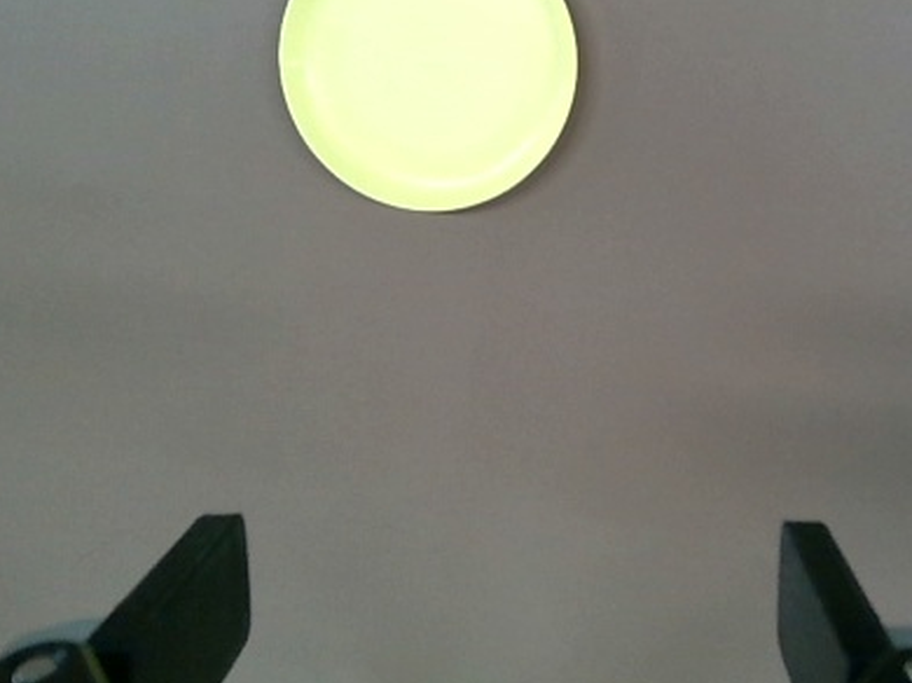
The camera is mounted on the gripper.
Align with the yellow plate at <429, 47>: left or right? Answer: left
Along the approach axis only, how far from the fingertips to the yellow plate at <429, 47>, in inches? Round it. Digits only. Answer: 17
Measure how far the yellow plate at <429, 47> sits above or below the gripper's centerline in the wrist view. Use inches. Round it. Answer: up: 5
